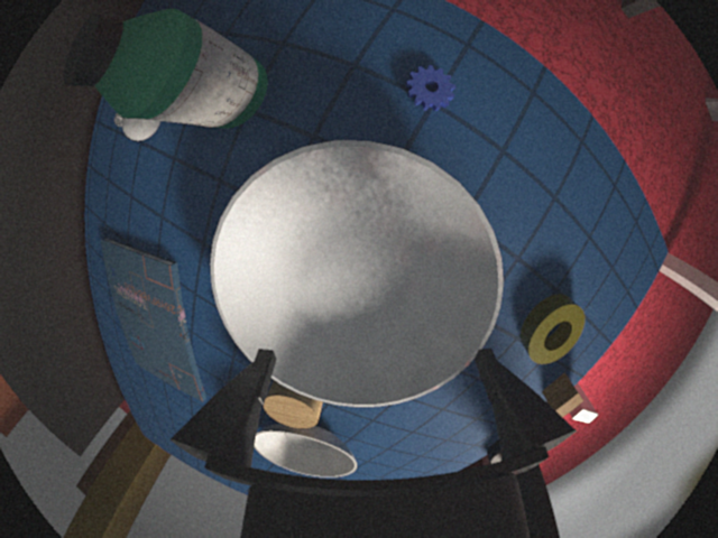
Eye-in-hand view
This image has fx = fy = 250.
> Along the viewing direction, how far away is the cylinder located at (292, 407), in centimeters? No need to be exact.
20 centimeters
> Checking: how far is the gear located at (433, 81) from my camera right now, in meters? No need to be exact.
0.12 meters
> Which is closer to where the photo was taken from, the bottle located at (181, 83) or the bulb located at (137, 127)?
The bottle
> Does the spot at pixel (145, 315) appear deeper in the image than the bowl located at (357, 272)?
Yes
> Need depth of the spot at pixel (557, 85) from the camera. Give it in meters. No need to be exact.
0.10 meters
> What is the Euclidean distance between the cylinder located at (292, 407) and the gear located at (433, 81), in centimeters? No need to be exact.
27 centimeters
